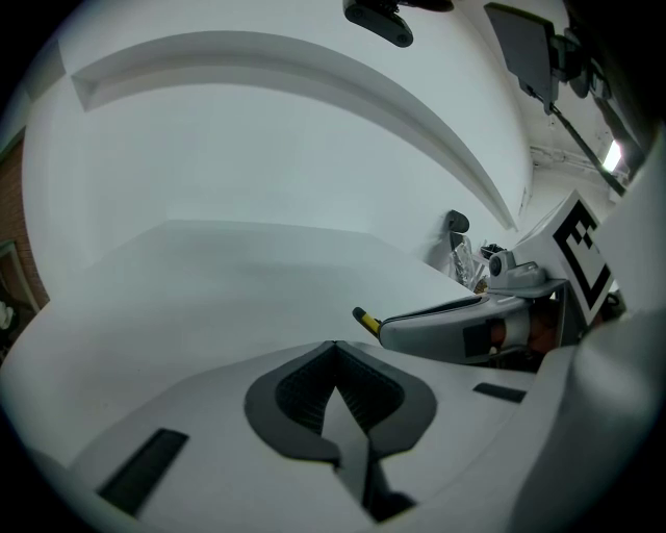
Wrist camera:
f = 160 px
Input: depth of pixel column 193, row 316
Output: ~0.157 metres
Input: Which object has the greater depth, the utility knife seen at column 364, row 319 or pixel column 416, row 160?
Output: Pixel column 416, row 160
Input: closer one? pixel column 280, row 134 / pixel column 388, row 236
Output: Pixel column 280, row 134
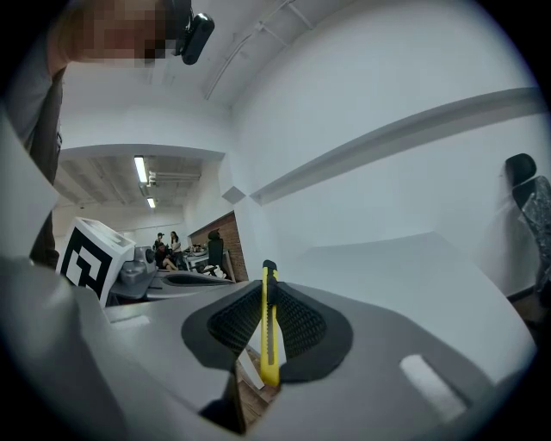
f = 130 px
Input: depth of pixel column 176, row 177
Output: ~2.935 metres
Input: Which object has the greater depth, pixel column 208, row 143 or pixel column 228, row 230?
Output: Pixel column 228, row 230
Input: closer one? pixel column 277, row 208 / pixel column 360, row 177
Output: Pixel column 360, row 177
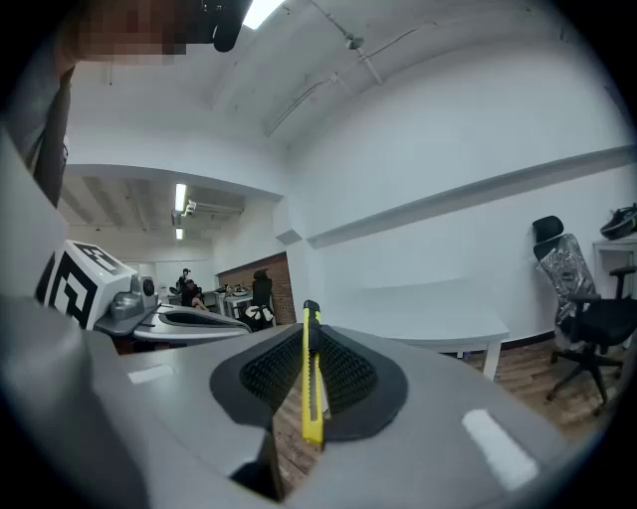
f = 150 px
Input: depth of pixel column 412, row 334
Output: ~1.235 metres
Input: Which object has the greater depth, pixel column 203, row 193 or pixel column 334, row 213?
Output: Pixel column 203, row 193
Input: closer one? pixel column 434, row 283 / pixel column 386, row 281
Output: Pixel column 434, row 283
